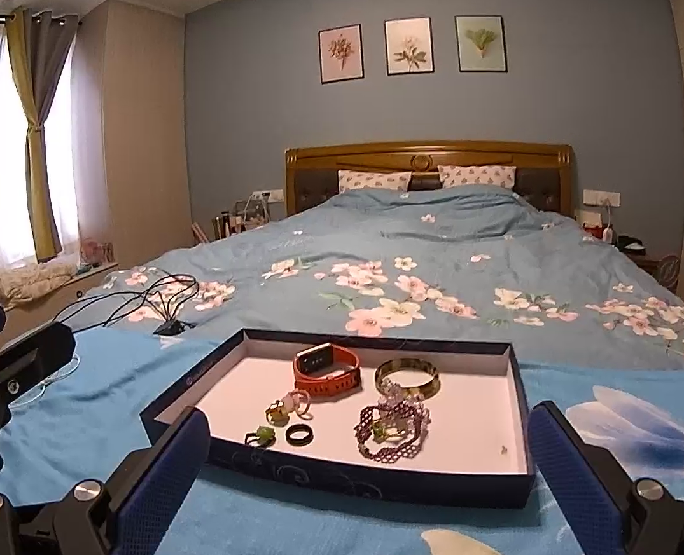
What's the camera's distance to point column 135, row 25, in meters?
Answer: 2.116 m
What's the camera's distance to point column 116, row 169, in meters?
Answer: 2.266 m
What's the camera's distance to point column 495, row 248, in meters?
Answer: 1.242 m
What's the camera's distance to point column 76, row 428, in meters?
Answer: 0.296 m
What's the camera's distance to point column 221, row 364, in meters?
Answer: 0.398 m
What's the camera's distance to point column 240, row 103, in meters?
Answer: 2.618 m
